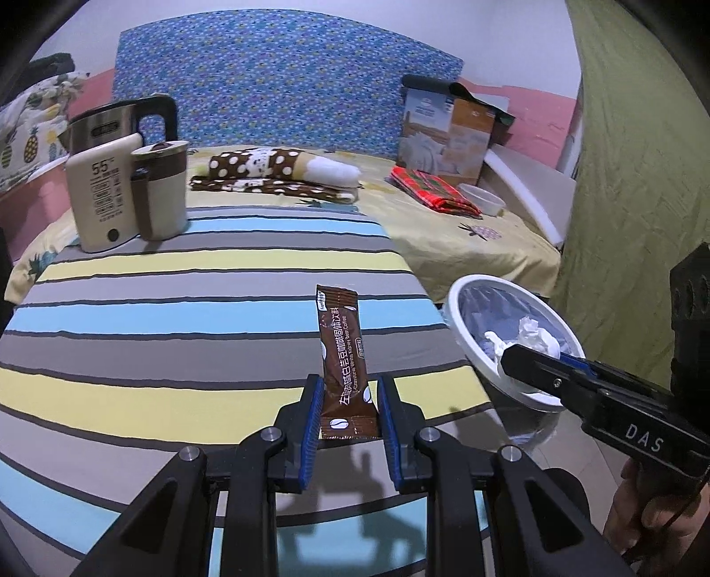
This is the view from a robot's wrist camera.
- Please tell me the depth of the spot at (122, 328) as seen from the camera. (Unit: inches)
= 7.7
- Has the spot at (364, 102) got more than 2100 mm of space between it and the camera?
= No.
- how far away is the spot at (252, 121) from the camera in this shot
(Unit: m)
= 1.059
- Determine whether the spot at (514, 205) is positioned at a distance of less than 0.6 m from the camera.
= No.
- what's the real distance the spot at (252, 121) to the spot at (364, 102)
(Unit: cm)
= 59.8
